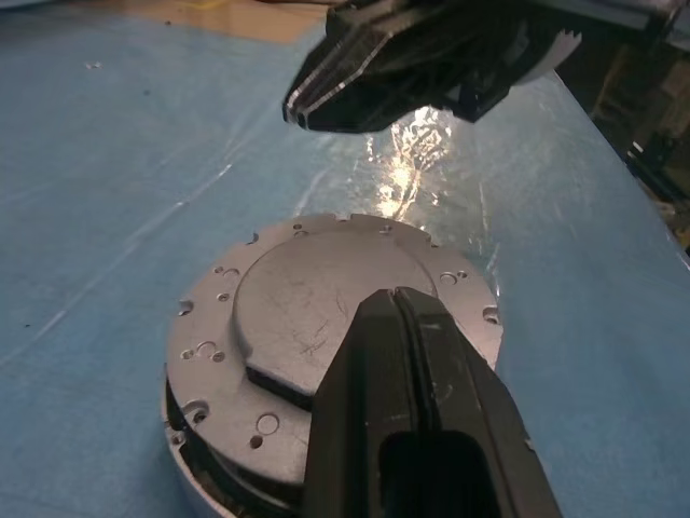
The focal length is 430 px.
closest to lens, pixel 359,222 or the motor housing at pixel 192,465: the motor housing at pixel 192,465
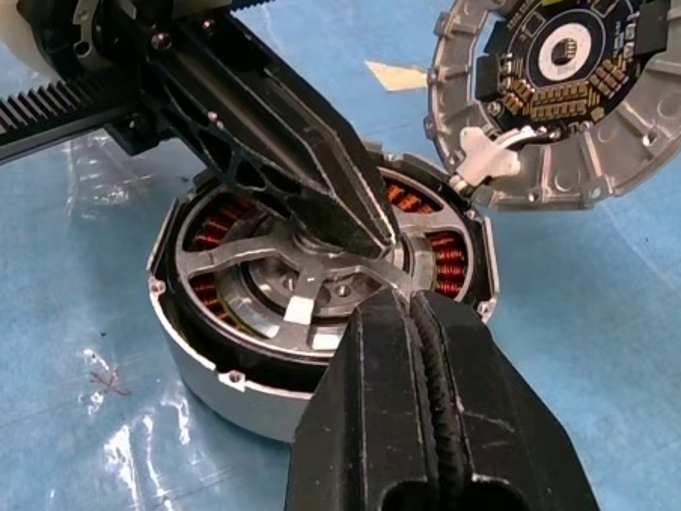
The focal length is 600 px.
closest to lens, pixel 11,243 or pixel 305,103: pixel 305,103
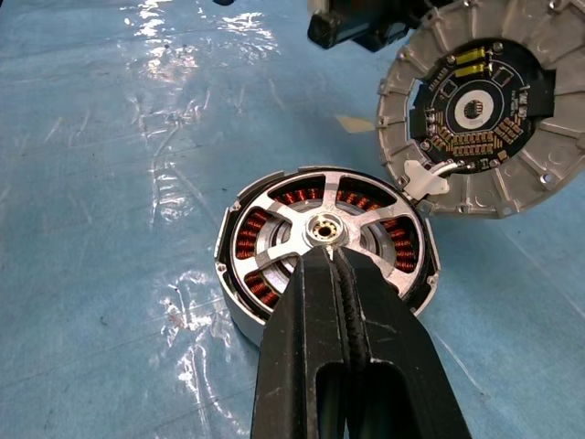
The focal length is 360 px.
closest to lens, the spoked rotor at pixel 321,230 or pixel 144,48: the spoked rotor at pixel 321,230
